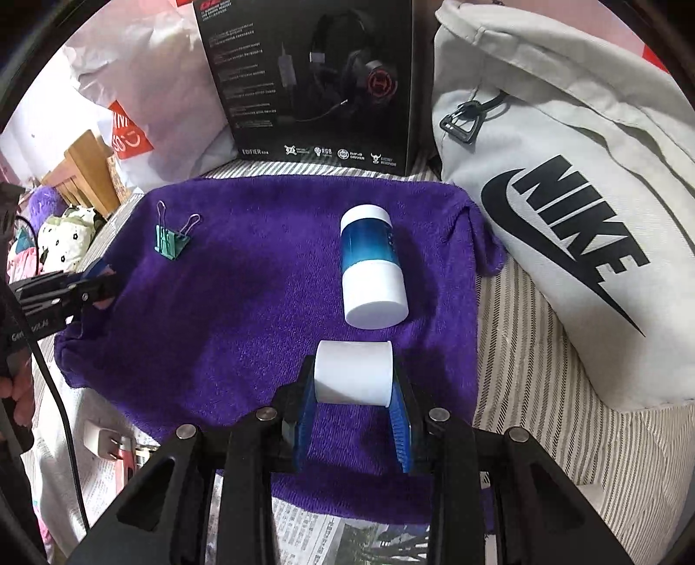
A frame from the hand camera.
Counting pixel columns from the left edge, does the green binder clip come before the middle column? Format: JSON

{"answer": "yes"}

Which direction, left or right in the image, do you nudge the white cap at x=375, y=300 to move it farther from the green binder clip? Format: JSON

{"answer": "right"}

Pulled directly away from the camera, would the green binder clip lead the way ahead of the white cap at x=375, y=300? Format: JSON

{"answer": "yes"}

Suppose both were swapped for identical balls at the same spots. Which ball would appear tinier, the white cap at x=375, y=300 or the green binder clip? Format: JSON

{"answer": "the green binder clip"}

